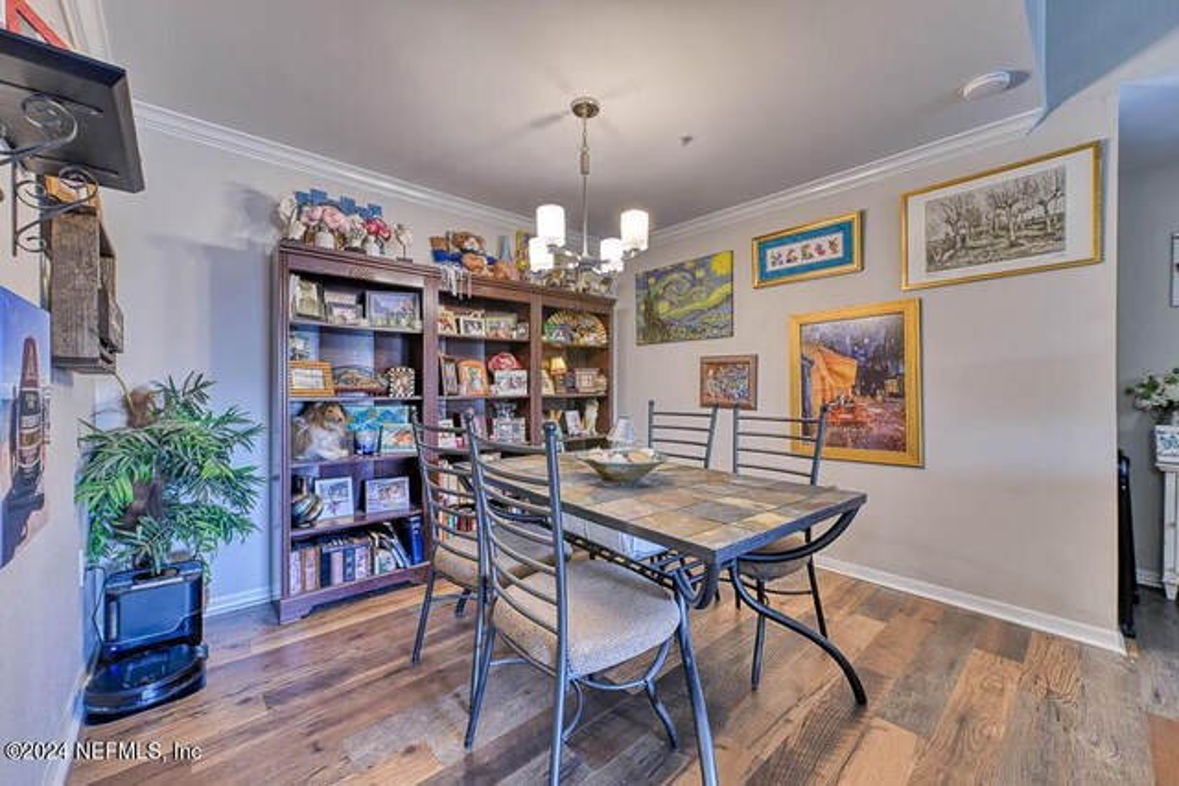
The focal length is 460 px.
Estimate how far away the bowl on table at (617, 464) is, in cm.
178.1
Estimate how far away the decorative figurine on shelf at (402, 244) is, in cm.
280.9
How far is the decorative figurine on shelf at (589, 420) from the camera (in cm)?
394.9
